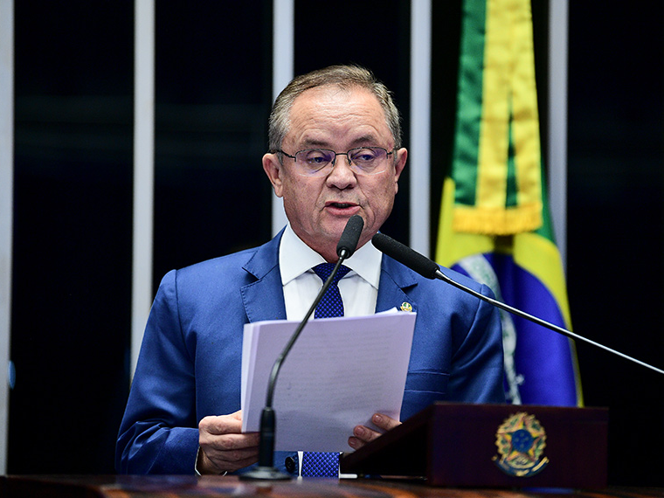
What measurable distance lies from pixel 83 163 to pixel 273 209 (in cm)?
67

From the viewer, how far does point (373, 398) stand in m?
3.16

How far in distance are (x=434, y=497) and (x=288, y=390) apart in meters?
0.78

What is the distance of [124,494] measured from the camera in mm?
2125

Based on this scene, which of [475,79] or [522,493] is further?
[475,79]

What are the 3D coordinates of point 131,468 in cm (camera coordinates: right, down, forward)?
(-44, 49, 387)

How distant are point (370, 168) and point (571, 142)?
6.93 ft

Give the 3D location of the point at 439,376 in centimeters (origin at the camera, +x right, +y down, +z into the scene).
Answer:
(25, 30, 413)

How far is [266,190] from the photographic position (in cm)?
603

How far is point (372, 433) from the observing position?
3.19 meters

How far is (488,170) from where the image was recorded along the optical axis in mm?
5817

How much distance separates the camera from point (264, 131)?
6.02 m

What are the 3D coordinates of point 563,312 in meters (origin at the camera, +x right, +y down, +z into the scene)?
(0.78, 0.21, 5.86)

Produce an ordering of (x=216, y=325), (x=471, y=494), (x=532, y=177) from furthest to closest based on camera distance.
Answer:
1. (x=532, y=177)
2. (x=216, y=325)
3. (x=471, y=494)

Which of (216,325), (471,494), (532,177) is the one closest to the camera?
(471,494)

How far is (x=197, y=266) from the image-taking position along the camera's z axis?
450cm

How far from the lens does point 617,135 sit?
20.4 feet

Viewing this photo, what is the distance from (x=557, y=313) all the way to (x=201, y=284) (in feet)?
6.06

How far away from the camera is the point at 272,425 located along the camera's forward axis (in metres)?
2.71

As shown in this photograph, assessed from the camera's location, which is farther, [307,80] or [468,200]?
[468,200]

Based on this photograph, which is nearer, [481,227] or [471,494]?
[471,494]

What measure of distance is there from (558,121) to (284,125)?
2.03 meters

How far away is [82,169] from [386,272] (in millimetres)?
1781
